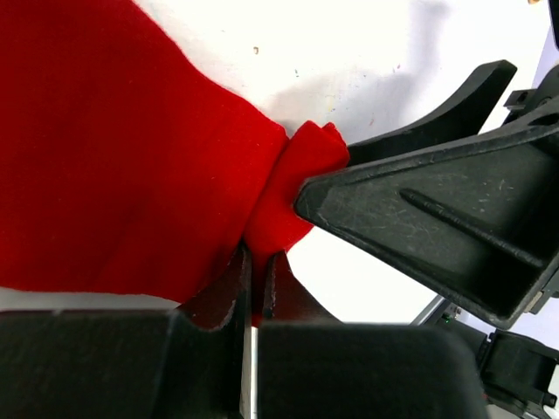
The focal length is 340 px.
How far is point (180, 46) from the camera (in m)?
0.11
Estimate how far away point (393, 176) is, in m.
0.11
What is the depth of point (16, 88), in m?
0.08
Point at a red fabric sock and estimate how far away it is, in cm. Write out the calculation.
Pixel: (141, 169)
Opposite edges: (173, 43), (173, 299)
Apparent size = 299 - 43 = 256 px
Physical size ~ 8.9 cm
Distance from the camera = focal length * physical size / apparent size = 340 * 8.9 / 256 = 11.8 cm
